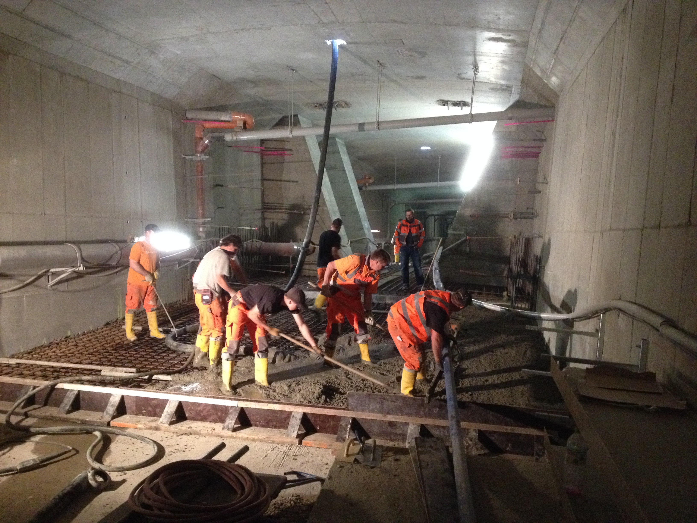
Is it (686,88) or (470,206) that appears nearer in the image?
(686,88)

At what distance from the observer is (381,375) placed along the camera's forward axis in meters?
5.20

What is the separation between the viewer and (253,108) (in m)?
11.3

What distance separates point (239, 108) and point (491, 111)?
6.02m

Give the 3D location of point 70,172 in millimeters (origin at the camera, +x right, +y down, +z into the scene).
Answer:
(-4342, -1391, 6871)

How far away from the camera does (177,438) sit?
4.17 metres

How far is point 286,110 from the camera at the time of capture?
11883 mm

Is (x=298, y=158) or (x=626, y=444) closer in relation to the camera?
(x=626, y=444)

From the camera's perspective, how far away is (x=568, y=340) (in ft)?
17.3

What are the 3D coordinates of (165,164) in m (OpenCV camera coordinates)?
(-3.80, -2.02, 9.15)

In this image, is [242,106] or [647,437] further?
[242,106]

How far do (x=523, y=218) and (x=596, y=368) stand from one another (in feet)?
25.4

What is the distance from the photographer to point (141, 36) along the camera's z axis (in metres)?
7.03

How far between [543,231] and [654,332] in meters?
5.72

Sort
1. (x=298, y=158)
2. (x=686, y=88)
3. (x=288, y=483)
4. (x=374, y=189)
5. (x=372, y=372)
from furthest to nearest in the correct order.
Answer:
(x=374, y=189), (x=298, y=158), (x=372, y=372), (x=288, y=483), (x=686, y=88)

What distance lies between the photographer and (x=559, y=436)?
3.78 m

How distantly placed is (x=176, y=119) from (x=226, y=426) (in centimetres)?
745

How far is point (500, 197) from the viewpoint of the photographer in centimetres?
1006

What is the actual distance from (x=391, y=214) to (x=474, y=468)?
21.4 m

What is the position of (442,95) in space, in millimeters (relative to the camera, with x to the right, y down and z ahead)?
(2130, -3756, 9977)

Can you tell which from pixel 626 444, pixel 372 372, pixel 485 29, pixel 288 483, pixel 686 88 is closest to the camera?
pixel 626 444

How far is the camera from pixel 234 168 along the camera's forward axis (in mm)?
12086

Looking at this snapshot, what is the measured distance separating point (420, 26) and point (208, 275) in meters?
4.75
